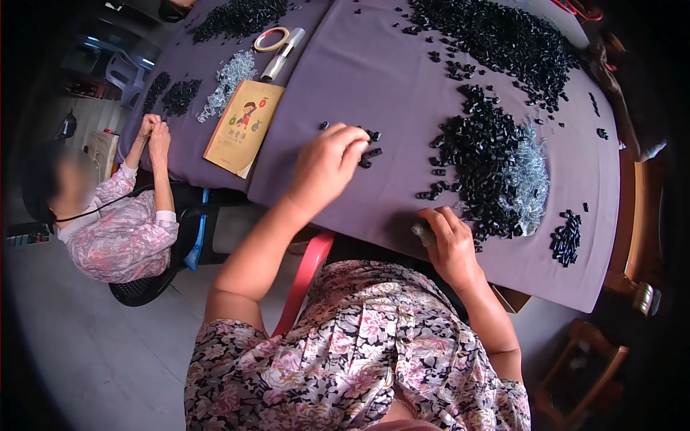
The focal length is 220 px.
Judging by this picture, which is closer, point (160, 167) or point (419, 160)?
point (419, 160)

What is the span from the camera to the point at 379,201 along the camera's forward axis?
0.345 meters

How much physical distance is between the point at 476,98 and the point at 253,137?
442mm

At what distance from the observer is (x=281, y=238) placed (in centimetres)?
29.0

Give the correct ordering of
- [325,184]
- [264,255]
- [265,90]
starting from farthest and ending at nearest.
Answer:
[265,90], [264,255], [325,184]

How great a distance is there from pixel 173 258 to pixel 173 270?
40 mm

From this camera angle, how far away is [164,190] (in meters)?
0.445

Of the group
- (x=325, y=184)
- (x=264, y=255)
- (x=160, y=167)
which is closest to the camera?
(x=325, y=184)

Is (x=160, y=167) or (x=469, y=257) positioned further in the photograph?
(x=160, y=167)

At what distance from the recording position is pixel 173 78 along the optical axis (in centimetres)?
45.6

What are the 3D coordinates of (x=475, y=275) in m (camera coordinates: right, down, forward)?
(0.202, 0.072, 0.286)

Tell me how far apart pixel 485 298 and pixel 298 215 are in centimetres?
31.1

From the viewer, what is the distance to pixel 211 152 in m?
0.417

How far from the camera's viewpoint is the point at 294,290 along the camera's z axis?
0.419 meters

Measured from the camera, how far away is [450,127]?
12.14 inches

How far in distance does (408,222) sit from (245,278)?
0.849 ft

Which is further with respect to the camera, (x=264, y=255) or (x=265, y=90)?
(x=265, y=90)

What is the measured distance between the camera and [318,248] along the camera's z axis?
0.423 m

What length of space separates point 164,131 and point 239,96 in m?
0.272

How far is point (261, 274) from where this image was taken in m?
0.300

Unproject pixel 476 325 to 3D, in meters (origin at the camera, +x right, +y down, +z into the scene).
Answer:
(0.223, 0.162, 0.289)

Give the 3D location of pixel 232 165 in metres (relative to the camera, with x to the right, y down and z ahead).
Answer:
(-0.231, -0.131, 0.411)

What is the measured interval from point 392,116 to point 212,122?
420 mm
